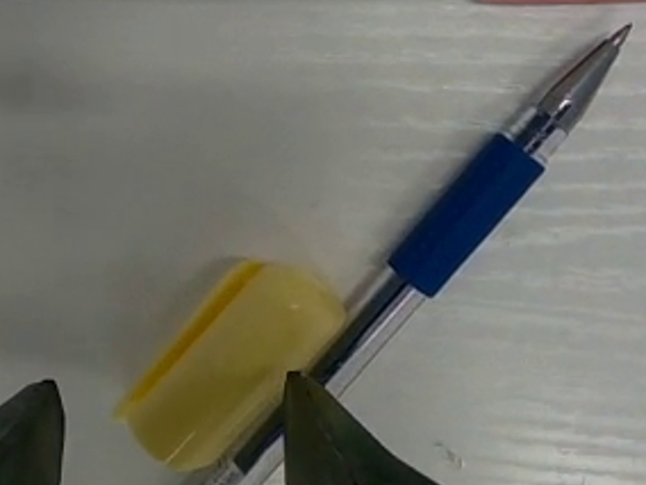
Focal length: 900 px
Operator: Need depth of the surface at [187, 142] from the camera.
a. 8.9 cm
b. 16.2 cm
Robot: b.
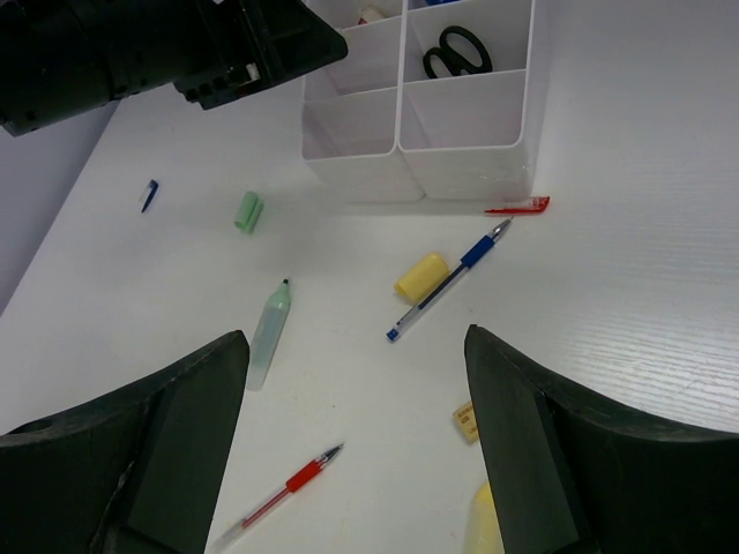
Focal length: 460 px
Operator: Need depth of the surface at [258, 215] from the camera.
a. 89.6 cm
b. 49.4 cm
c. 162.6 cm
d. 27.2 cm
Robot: b.
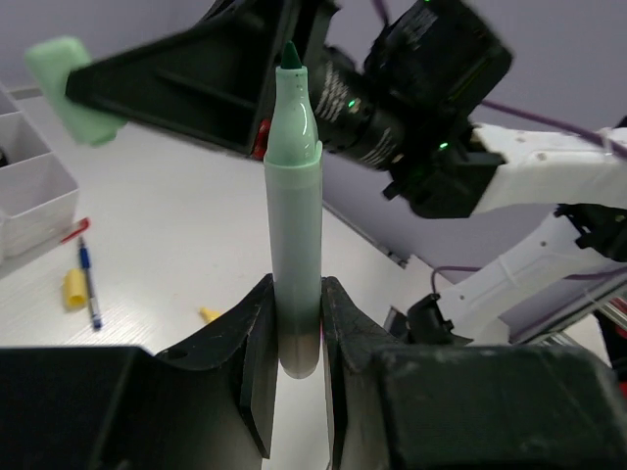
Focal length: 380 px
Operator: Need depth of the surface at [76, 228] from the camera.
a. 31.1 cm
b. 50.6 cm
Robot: b.
